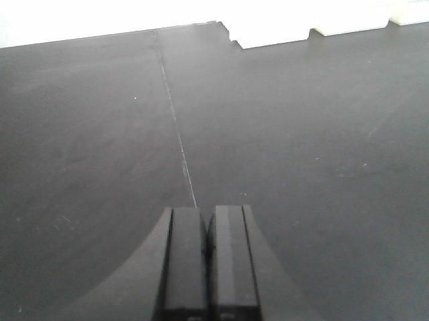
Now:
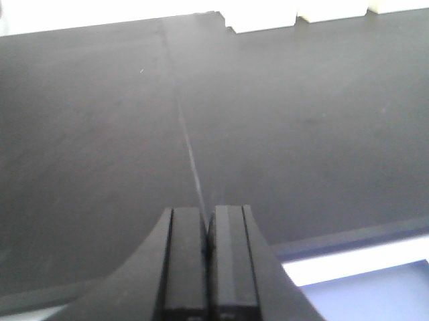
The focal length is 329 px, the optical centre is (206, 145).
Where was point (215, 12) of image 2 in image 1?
[217, 22]
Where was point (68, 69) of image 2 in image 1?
[48, 94]
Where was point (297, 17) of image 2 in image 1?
[311, 30]
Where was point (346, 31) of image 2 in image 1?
[368, 46]
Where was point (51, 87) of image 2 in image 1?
[27, 120]
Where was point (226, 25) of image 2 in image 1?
[231, 39]
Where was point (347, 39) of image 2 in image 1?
[370, 56]
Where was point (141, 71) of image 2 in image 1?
[134, 97]
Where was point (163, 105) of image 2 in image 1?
[160, 146]
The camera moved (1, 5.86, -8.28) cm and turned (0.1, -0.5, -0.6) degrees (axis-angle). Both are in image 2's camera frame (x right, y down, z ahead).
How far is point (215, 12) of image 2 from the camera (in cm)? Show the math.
In image 1: (217, 22)
Lens distortion: small
With the camera's turn undone = (217, 22) rotated by (-0.1, 0.5, 0.6) degrees = (221, 23)
Shift in y = 23 - 12 = 11 px
Pixels from centre = 23 - 145 = -122 px
Depth = (focal length · move down - pixels from centre · move ahead) / shift = (329 · 5.86 - (-122) · (-8.28)) / 11 = (1927.94 - 1010.16) / 11 = 917.78 / 11 = 83.4 cm
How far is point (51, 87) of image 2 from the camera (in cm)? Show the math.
In image 1: (27, 120)
Lens distortion: small
With the camera's turn undone = (27, 120) rotated by (-0.1, 0.5, 0.6) degrees = (31, 119)
Shift in y = 119 - 87 = 32 px
Pixels from centre = 119 - 145 = -26 px
Depth = (focal length · move down - pixels from centre · move ahead) / shift = (329 · 5.86 - (-26) · (-8.28)) / 32 = (1927.94 - 215.28) / 32 = 1712.66 / 32 = 53.5 cm
